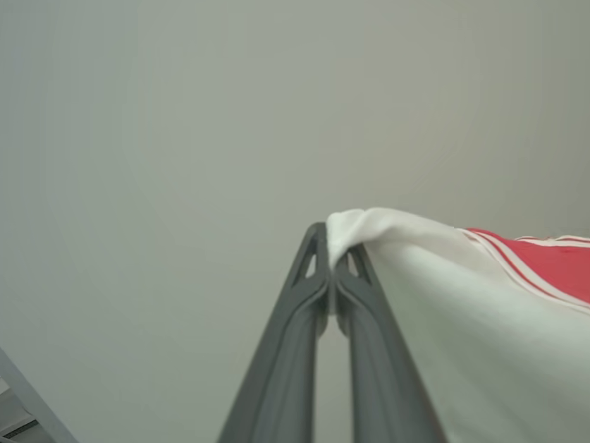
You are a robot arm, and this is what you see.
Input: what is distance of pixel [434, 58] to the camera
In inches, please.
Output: Depth: 14.2 in.
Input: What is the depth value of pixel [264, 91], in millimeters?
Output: 353 mm or so.
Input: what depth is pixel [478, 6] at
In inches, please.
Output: About 13.9 in from the camera.
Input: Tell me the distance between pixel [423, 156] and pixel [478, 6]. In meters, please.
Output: Around 0.173 m, point to point.
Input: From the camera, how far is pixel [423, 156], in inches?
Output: Around 15.2 in.
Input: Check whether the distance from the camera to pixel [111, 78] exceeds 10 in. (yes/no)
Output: Yes
